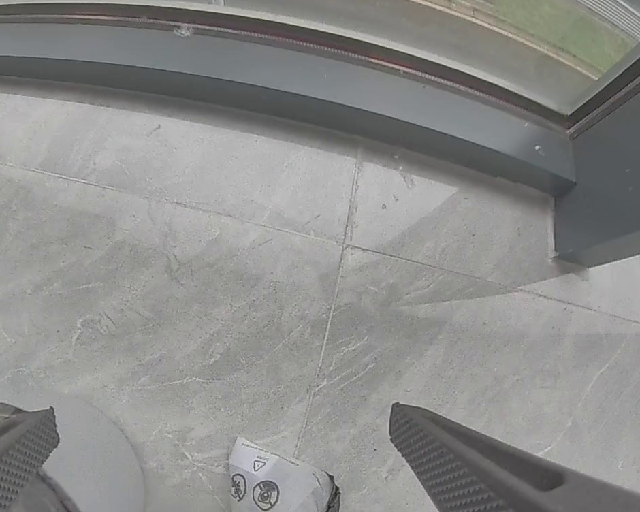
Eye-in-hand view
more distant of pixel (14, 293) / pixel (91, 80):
Pixel (91, 80)
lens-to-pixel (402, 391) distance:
33.9 cm
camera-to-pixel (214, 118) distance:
34.2 cm
